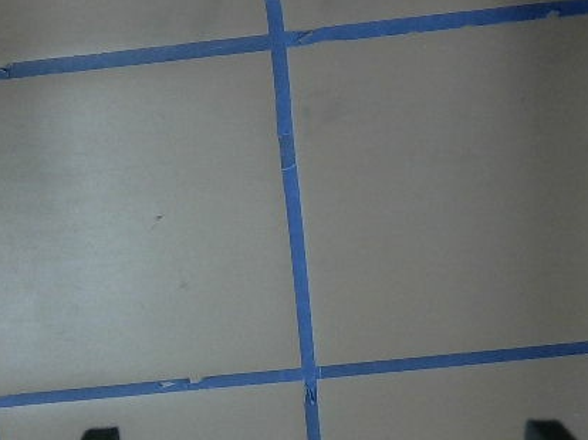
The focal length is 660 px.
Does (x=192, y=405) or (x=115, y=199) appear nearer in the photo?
(x=115, y=199)

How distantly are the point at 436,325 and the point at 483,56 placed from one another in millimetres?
193

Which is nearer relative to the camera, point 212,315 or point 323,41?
point 323,41

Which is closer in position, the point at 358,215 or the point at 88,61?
the point at 88,61

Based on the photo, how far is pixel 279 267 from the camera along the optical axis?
46.8cm

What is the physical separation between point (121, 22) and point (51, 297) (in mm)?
200

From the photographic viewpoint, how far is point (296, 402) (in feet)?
1.64

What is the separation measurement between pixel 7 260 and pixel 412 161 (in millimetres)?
291

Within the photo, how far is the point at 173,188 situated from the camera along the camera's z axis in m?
0.45

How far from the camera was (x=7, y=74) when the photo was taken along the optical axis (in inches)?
16.66

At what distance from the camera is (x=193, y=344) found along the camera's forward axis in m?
0.48

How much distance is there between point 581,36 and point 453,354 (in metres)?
0.24

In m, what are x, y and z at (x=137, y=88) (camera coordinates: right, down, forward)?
(-0.103, -0.087, 0.429)

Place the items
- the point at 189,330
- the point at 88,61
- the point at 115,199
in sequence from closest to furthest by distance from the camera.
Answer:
the point at 88,61
the point at 115,199
the point at 189,330

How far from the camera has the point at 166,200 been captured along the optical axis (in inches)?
17.78

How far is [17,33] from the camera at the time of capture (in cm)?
41.6

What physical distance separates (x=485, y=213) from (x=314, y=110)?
0.14 m

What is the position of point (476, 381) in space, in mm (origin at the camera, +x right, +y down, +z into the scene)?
(136, 120, 499)

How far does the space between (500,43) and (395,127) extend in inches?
3.35

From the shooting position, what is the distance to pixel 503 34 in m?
0.43

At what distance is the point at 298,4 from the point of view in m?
0.42

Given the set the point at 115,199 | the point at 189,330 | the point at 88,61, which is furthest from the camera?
the point at 189,330

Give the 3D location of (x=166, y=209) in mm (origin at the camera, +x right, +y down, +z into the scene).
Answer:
(-88, -7, 453)
